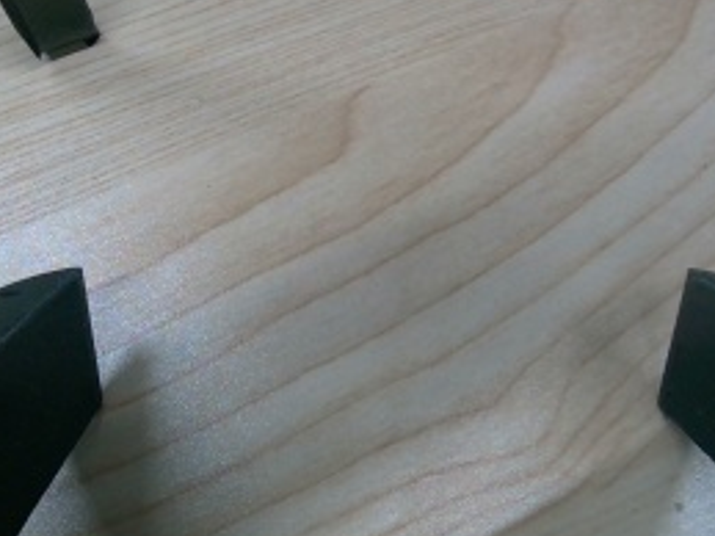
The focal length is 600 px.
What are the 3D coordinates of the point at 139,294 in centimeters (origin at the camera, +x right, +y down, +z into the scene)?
(-5.2, 0.6, 14.0)

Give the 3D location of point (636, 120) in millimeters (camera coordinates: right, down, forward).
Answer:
(75, -40, 167)

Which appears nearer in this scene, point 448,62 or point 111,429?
point 111,429

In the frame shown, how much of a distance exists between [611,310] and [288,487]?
0.283ft

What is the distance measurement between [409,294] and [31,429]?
0.089m

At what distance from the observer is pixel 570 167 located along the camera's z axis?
0.524ft

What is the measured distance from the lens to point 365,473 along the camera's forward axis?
127 mm

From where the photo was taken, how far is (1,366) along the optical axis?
71 mm

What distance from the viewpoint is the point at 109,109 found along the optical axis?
0.533 feet

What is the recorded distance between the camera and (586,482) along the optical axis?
0.129 meters

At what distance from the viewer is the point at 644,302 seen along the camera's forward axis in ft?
0.484

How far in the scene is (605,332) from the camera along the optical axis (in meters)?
0.143

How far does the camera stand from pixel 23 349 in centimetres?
7.5

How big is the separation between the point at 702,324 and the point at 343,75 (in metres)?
0.117

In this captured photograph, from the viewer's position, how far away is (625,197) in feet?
0.524

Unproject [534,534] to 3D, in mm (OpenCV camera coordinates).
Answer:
(37, 55, 124)

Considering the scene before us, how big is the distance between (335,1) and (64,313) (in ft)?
0.445

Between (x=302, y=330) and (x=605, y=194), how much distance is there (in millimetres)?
87

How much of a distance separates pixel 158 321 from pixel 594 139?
4.80 inches

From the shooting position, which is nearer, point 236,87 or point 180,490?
point 180,490
